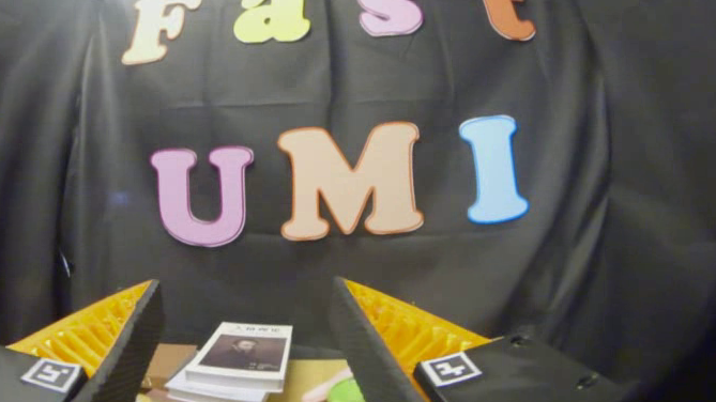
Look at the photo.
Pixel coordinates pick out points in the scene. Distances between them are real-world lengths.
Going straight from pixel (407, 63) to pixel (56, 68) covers 113.5 cm.
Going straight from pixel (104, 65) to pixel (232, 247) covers 84.7 cm.
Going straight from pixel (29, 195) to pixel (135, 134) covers 41.2 cm.
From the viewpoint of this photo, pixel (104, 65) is 87.8 cm away.
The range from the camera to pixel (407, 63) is 88.1 cm.
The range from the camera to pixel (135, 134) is 89.7 cm.
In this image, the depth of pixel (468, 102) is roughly 87.0 cm.
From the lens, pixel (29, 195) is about 68.8 cm away.
